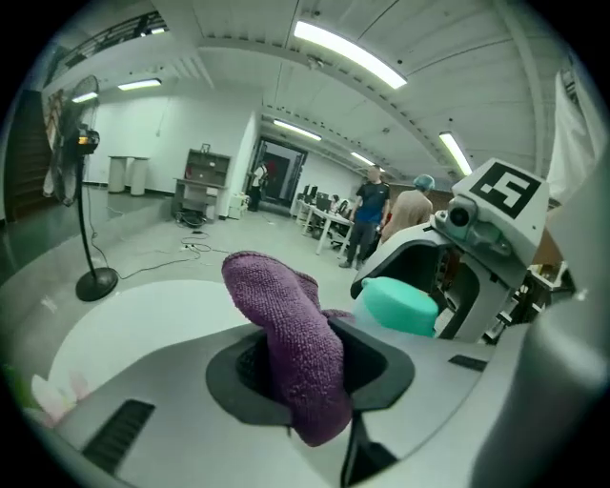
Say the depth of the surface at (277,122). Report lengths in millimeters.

~2721 mm

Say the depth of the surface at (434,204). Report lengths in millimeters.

~3320 mm

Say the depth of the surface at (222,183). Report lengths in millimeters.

~2511 mm

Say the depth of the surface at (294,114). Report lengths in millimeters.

~2892 mm

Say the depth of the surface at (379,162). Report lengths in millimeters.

~3974 mm

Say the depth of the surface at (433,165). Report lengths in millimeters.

~2695 mm

